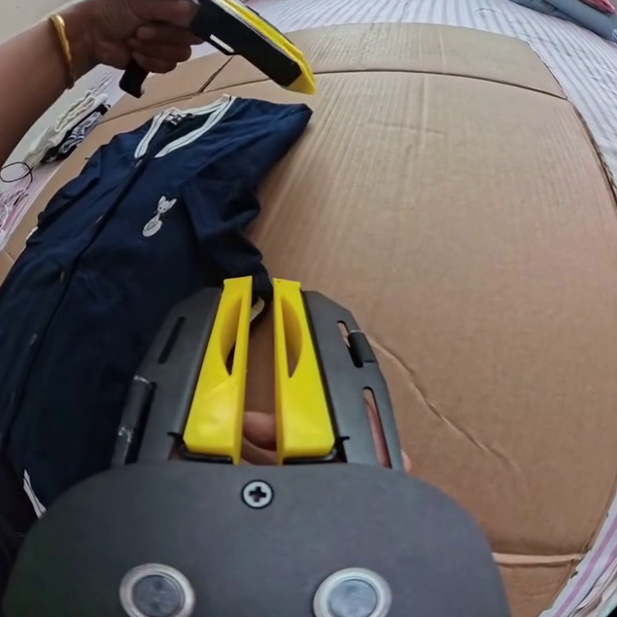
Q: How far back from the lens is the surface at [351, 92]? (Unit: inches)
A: 16.0 inches
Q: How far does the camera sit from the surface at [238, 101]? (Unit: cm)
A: 45.6 centimeters
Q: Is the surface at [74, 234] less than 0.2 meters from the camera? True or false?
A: false
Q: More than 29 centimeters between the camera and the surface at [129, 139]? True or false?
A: true
